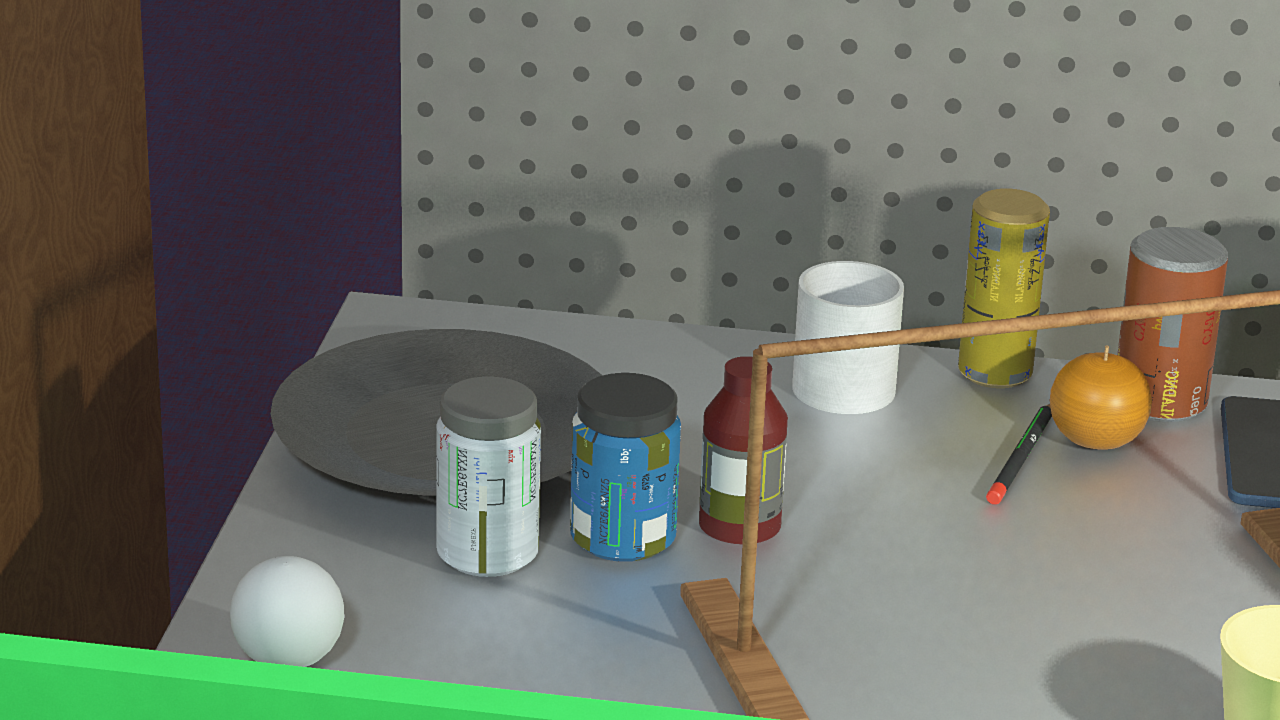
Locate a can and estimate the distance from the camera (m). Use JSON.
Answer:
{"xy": [1003, 284], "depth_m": 2.036}

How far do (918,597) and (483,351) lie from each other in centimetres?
40.2

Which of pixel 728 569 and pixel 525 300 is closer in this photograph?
pixel 728 569

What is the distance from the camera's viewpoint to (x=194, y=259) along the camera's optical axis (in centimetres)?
409.1

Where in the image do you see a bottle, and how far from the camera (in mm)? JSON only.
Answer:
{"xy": [732, 458], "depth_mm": 1851}

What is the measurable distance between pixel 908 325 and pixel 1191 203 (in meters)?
0.25

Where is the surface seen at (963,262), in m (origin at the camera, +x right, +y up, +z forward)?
(0.257, 0.077, 2.343)

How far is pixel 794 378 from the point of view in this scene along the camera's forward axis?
2.06 metres

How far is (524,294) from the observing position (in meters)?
2.42

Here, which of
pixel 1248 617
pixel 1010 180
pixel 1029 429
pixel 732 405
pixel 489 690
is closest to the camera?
pixel 489 690

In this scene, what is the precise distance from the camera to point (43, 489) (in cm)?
200.1

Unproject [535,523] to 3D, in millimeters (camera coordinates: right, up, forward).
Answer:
(-65, -102, 1834)

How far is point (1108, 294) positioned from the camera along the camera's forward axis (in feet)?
7.67

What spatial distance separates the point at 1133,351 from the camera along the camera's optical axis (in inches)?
79.78

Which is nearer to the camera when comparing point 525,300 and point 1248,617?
point 1248,617

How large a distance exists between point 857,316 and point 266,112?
268.0 centimetres

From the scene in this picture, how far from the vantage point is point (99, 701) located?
1.37m

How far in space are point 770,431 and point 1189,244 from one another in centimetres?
35.8

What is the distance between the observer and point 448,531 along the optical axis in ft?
5.99
